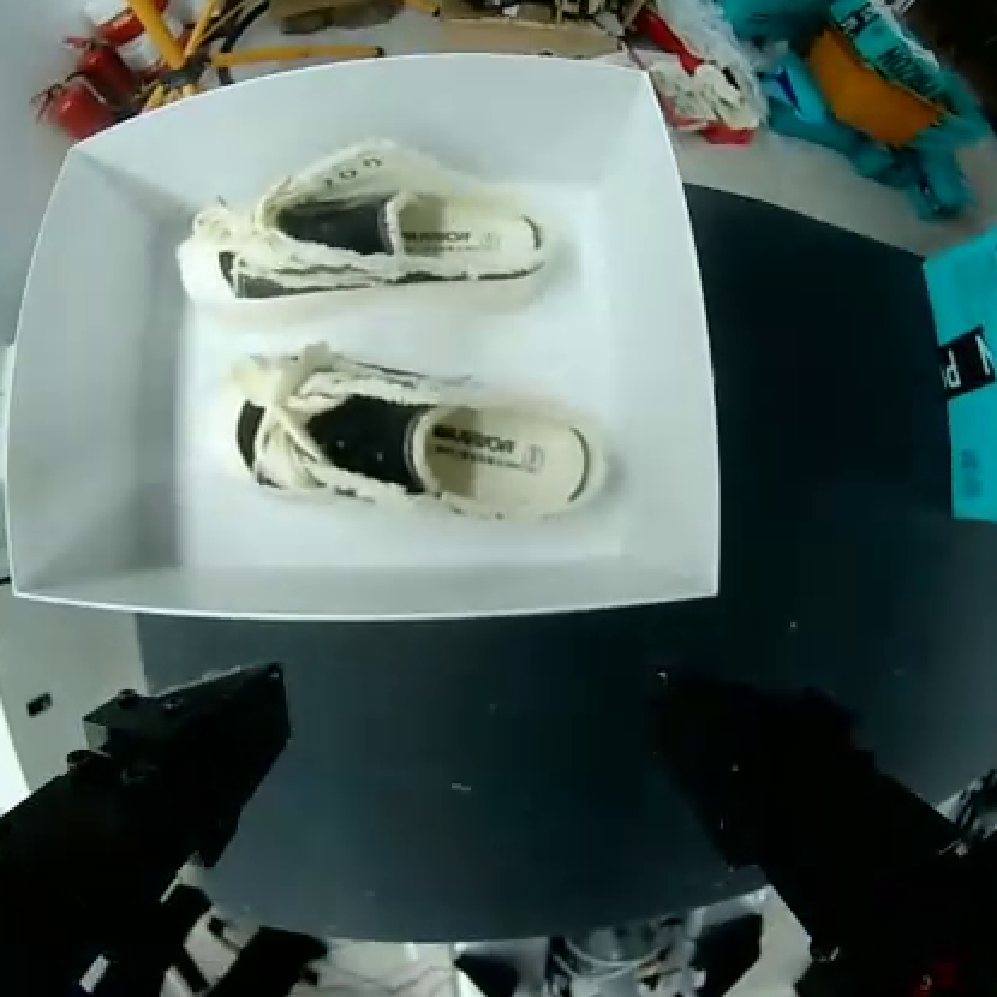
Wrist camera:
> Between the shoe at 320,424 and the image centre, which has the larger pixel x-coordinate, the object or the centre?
The centre
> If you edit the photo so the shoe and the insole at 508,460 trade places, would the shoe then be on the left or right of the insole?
Right
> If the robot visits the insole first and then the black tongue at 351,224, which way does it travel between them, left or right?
Left
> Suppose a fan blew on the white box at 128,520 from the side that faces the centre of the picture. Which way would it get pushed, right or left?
Left
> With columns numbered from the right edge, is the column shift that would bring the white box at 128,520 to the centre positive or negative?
Negative
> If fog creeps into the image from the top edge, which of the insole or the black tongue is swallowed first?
The black tongue
